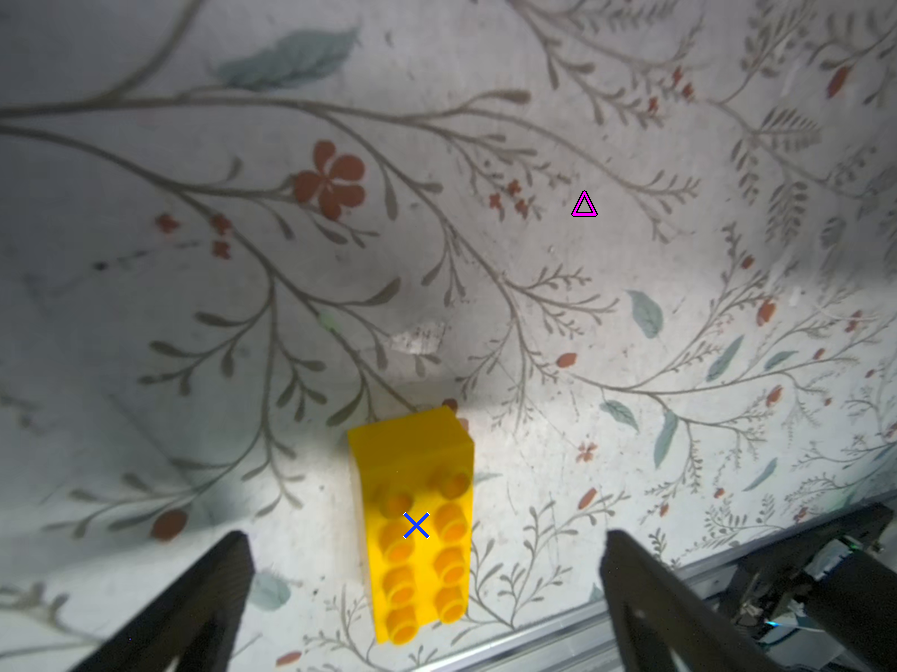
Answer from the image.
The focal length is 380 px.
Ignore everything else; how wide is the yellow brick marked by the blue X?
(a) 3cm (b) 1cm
a
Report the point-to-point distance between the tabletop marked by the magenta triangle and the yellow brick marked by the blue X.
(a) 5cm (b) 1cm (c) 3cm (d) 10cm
d
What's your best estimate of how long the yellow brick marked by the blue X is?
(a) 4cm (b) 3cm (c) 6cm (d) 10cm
c
